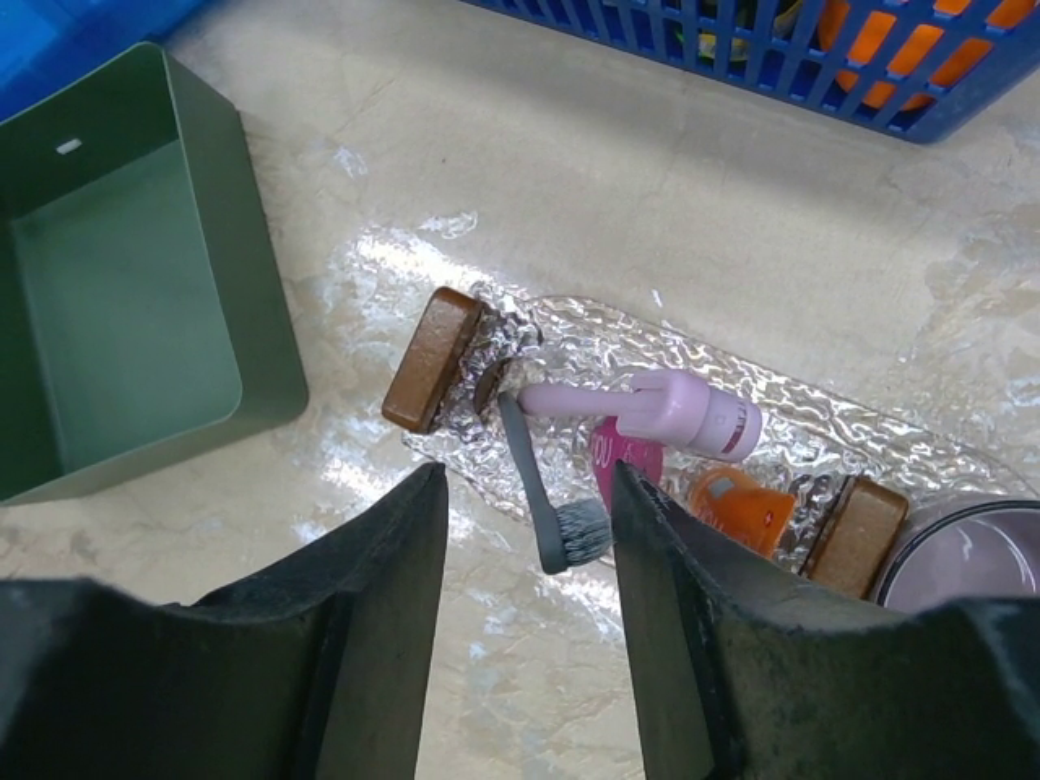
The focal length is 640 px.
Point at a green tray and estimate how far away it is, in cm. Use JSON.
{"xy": [150, 353], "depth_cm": 38.6}
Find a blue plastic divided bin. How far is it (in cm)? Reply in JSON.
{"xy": [782, 64], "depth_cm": 27.5}
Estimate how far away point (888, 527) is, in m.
0.213
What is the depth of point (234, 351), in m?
0.307
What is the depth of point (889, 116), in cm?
27.1
